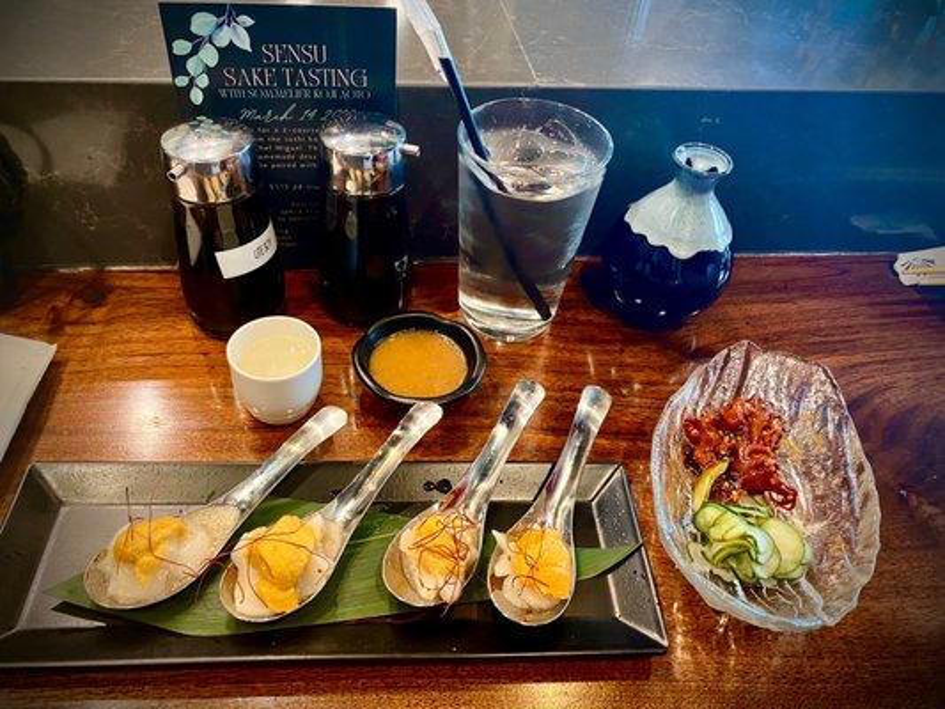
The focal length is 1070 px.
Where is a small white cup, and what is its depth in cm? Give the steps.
Pixel: (275, 389)
Edge pixels: (265, 318), (284, 422)
Span in pixels = sqrt((284 - 265)^2 + (422 - 318)^2) = 106 px
Real span: about 5.9 cm
Distance = focal length * real span / span in pixels = 1070 * 5.9 / 106 = 59.6 cm
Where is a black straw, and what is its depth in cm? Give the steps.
Pixel: (484, 195)
Edge pixels: (444, 57), (543, 319)
Span in pixels = sqrt((543 - 444)^2 + (319 - 57)^2) = 280 px
Real span: about 17.2 cm
Distance = focal length * real span / span in pixels = 1070 * 17.2 / 280 = 65.7 cm
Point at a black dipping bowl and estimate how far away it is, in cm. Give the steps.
Pixel: (429, 325)
Edge pixels: (353, 350), (484, 357)
Span in pixels = sqrt((484 - 353)^2 + (357 - 350)^2) = 131 px
Real span: about 7.8 cm
Distance = focal length * real span / span in pixels = 1070 * 7.8 / 131 = 63.7 cm
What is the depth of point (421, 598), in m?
0.532
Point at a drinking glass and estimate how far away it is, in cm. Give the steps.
Pixel: (525, 211)
Edge pixels: (499, 339), (548, 101)
Span in pixels = sqrt((548 - 499)^2 + (339 - 101)^2) = 243 px
Real span: about 14.7 cm
Distance = focal length * real span / span in pixels = 1070 * 14.7 / 243 = 64.7 cm
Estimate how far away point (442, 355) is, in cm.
64.2
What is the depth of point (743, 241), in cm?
76.8
